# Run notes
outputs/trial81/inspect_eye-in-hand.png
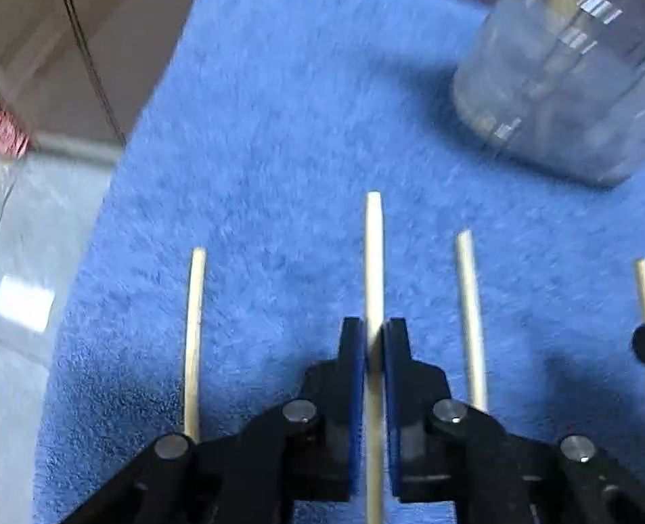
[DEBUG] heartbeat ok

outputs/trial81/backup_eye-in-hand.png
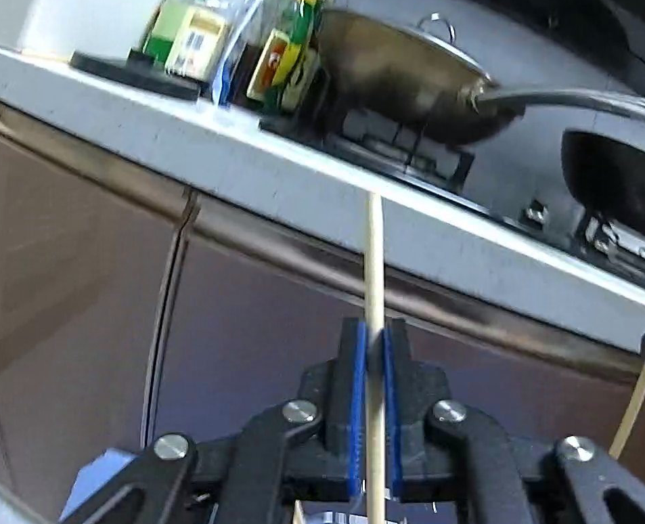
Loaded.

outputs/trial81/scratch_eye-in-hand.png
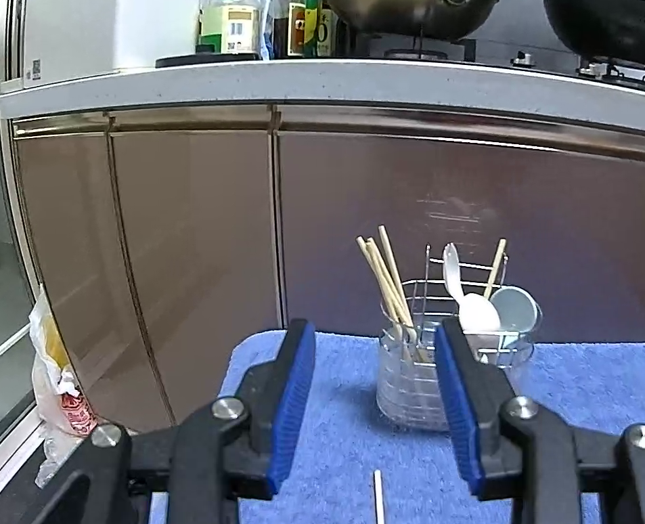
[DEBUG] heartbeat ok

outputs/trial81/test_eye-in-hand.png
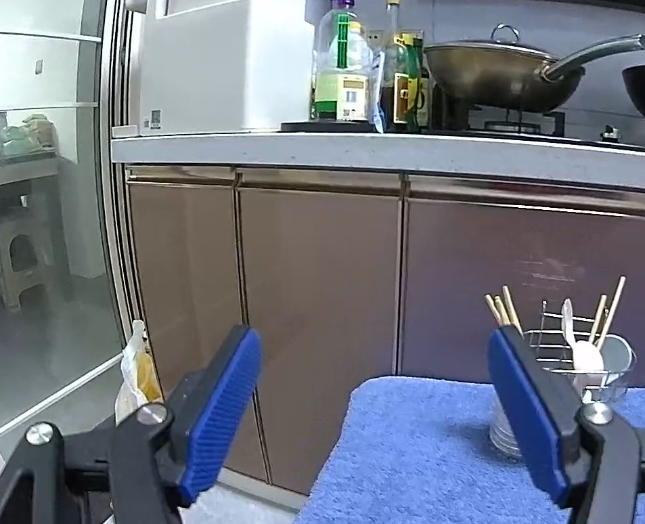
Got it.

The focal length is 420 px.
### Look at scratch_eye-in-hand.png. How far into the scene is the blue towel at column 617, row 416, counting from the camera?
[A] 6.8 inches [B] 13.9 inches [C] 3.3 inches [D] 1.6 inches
B

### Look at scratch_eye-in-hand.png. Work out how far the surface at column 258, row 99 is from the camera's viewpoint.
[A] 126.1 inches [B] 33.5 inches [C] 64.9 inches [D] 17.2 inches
D

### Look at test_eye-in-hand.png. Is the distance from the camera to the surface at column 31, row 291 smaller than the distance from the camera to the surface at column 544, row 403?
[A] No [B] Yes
A

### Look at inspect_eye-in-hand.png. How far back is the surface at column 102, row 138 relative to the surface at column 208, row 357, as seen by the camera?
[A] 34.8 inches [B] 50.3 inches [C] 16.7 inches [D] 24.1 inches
C

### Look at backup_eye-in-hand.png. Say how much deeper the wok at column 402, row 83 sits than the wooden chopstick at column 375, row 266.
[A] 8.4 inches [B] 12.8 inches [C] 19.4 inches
B

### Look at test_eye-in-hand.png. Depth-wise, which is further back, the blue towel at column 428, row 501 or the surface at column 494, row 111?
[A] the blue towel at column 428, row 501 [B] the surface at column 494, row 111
B

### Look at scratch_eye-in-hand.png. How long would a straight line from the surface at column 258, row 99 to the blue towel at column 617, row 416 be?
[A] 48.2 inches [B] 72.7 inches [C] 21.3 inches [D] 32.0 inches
C

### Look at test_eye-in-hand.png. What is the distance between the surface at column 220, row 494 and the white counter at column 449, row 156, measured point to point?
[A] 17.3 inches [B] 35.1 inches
B

